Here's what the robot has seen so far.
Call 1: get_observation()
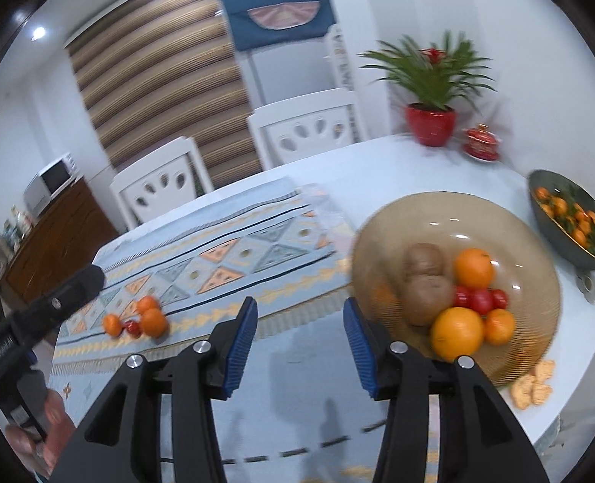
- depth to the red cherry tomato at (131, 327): 29.3 cm
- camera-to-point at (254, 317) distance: 11.0 cm
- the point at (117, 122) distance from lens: 125.4 cm
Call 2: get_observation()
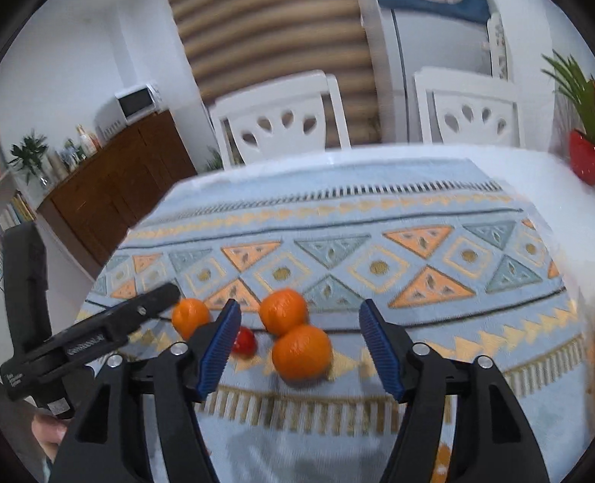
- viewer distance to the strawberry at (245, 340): 18.2 cm
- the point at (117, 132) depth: 108.0 cm
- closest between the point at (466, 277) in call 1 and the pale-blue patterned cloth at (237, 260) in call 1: the point at (466, 277) in call 1
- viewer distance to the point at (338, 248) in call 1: 33.7 cm
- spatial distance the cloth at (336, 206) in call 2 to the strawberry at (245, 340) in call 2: 19.8 cm
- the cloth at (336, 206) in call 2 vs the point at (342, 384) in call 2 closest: the point at (342, 384) in call 2
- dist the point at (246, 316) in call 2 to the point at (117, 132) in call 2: 163.9 cm
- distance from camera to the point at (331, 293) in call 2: 21.5 cm
